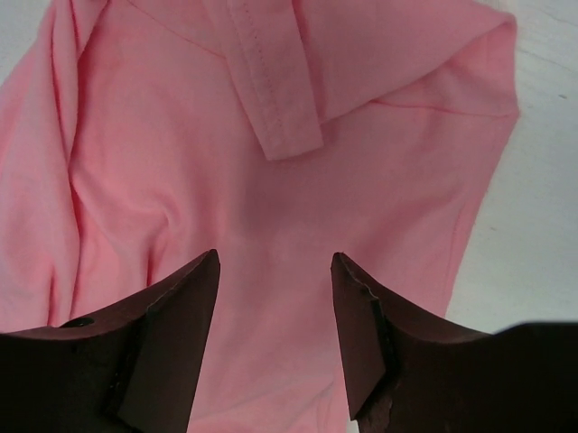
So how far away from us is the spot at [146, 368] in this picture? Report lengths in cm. 7.5 cm, roughly.
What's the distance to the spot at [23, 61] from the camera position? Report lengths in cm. Estimated at 17.5 cm.
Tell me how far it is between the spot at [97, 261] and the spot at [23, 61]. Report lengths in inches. approx 4.6 in
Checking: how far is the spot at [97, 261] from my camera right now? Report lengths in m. Maybe 0.224 m.
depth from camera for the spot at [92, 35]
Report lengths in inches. Looks like 6.5 in.
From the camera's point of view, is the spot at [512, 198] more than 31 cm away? No
